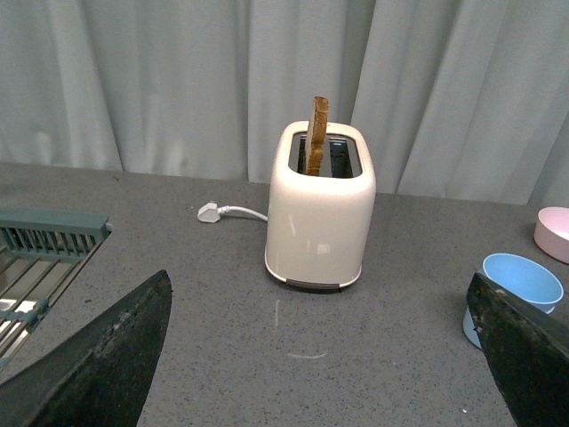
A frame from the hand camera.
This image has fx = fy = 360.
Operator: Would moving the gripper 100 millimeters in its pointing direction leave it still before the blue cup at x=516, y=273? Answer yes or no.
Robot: yes
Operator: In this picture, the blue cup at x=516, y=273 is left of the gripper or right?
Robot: right
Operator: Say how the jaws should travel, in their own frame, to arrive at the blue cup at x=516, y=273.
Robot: right 269 millimeters, then down 201 millimeters, then forward 253 millimeters
